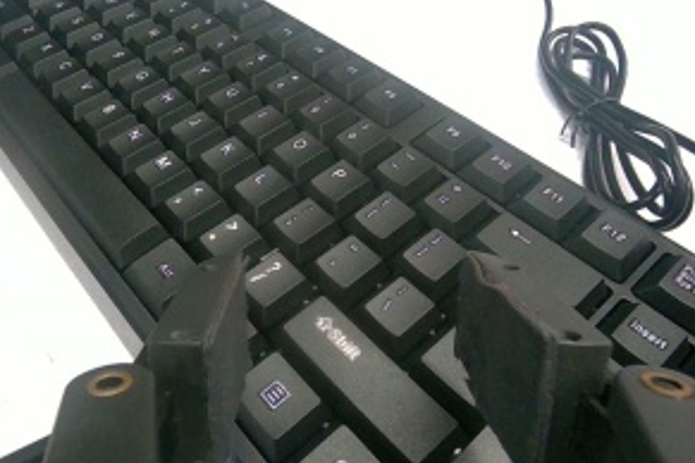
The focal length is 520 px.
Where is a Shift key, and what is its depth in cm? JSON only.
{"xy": [411, 433], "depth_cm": 11.3}
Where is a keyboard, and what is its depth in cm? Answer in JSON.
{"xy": [204, 137], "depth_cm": 17.3}
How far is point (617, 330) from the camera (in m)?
0.124
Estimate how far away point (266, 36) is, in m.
0.208
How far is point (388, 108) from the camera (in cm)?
17.6
